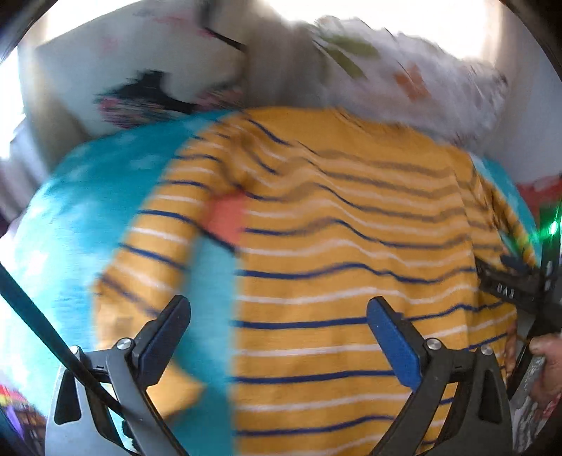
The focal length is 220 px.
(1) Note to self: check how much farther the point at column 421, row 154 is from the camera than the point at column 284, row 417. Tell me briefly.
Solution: Roughly 16.1 centimetres.
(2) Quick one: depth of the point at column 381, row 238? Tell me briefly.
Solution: 19.2 centimetres or so.
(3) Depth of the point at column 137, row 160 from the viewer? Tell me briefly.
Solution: About 23.2 centimetres.
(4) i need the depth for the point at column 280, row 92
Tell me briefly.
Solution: I'd say 35.9 centimetres.
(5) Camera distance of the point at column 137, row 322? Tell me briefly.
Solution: I'd estimate 12.5 centimetres.
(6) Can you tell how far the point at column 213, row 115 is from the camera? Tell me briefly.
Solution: Close to 29.7 centimetres.
